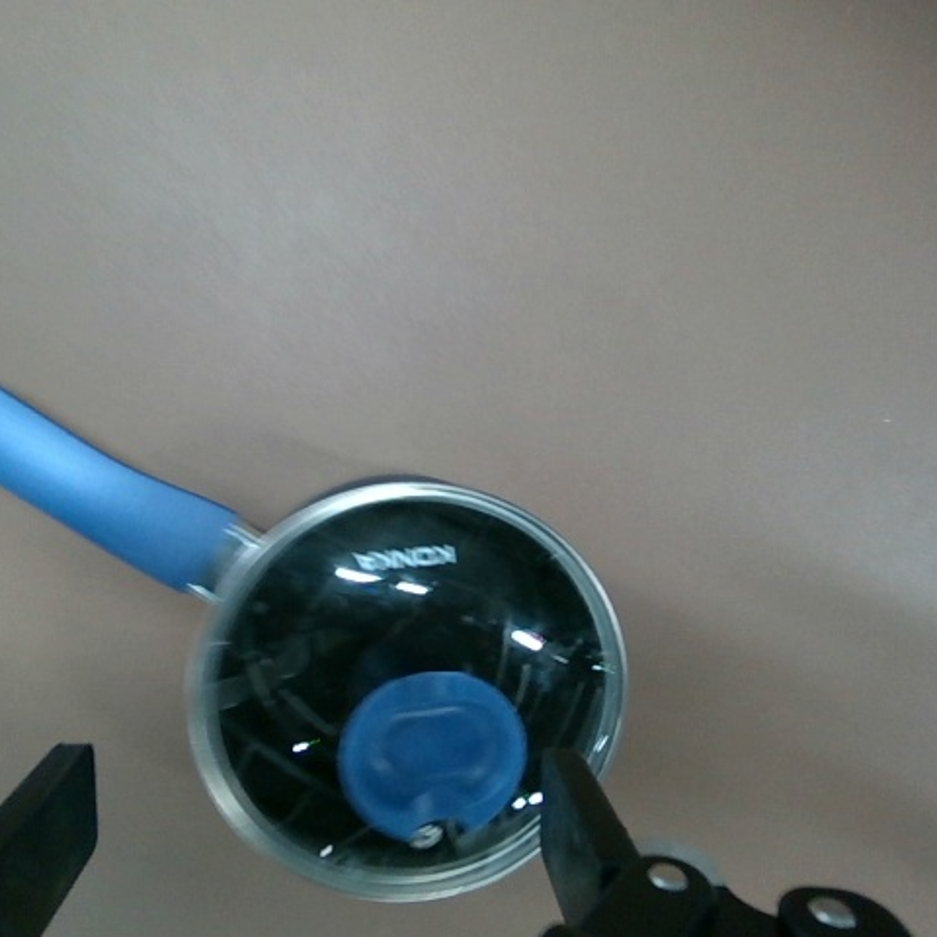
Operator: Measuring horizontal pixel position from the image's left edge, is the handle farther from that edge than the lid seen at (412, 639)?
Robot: No
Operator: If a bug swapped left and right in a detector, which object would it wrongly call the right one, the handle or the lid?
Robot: The handle
